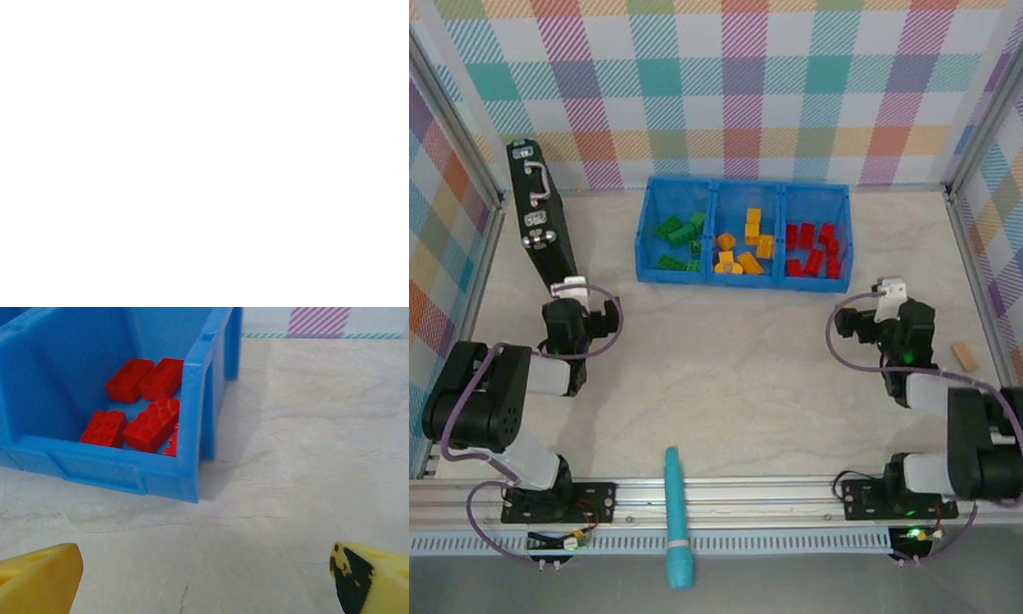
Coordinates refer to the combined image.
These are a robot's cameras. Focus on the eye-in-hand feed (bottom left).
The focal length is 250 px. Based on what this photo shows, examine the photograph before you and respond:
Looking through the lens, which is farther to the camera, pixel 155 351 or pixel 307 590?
pixel 155 351

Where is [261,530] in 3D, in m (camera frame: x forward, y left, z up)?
(0.188, -0.045, -0.052)

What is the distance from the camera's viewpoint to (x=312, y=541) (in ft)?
0.591

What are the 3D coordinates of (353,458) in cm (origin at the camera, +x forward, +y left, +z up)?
(22.8, -13.9, 0.3)

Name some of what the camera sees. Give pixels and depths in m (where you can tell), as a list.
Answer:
- tray (96, 470): 0.183 m
- red lego (170, 445)

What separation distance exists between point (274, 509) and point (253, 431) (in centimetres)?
9.1

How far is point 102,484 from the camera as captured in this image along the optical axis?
194 millimetres

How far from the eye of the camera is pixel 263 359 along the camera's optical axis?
35.1 centimetres

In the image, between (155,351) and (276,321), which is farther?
(276,321)

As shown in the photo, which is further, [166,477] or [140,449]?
[140,449]

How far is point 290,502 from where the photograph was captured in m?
0.202

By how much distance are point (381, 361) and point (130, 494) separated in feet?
1.180

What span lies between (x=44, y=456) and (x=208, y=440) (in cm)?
12.5

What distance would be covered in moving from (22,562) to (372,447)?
271 mm

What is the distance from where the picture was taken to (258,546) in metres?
0.180

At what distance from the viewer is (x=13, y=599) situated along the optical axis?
6.2cm

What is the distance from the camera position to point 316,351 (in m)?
0.357

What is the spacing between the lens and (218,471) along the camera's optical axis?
22.6cm
